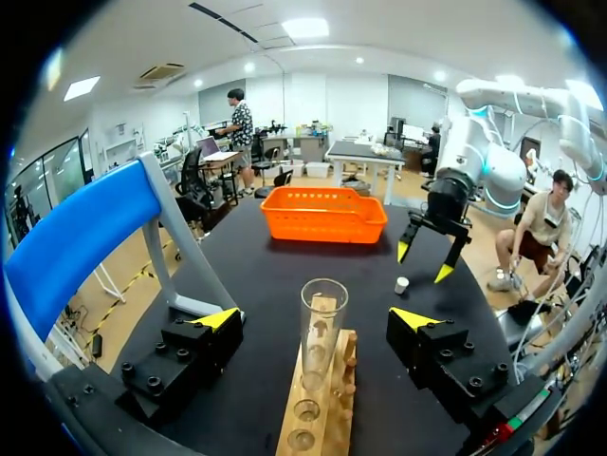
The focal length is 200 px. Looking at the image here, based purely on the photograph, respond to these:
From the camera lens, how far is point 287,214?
0.442m

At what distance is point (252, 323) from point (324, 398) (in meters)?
0.192

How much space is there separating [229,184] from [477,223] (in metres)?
3.601

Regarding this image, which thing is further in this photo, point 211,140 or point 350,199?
point 211,140

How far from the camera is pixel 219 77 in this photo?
3.310 metres

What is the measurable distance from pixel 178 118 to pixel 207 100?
105.3cm

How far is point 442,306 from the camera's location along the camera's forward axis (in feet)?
0.996

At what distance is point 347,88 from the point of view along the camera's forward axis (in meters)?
3.875

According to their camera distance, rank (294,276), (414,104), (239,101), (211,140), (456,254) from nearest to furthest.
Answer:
1. (456,254)
2. (294,276)
3. (211,140)
4. (239,101)
5. (414,104)

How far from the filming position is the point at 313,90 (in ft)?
12.575

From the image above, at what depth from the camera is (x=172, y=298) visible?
29.1 centimetres

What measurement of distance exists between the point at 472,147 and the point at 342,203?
380mm

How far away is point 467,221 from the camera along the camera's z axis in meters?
2.178

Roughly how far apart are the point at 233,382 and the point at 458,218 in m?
0.435

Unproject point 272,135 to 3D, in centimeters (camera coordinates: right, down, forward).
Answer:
(-87.7, -221.1, 391.0)

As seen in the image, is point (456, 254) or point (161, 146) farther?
point (161, 146)

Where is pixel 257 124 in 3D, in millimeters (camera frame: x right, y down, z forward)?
(-1480, -2990, 4615)

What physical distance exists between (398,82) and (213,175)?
4.787 m

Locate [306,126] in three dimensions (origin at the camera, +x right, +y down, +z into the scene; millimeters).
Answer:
(-123, -2156, 3511)

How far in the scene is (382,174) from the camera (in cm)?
390.0

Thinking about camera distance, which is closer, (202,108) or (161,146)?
(161,146)

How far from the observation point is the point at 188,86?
326.3cm

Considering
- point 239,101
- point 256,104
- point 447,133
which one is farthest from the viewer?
point 256,104
